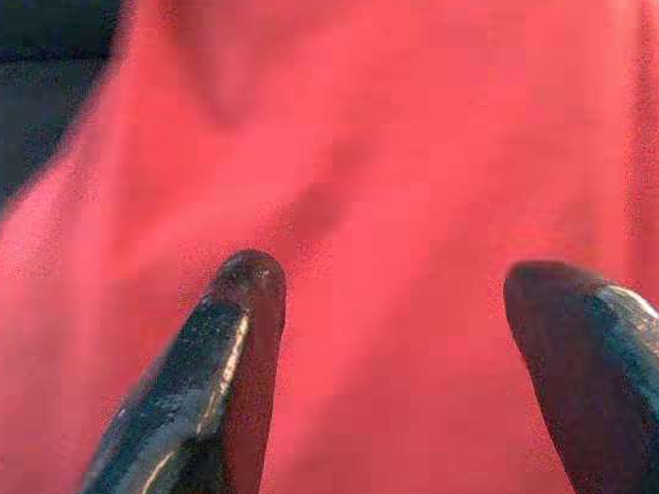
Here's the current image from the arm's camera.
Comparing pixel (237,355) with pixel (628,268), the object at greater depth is pixel (628,268).
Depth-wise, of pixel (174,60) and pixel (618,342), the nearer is pixel (618,342).
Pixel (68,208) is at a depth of 19 cm.
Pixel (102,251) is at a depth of 17 cm.
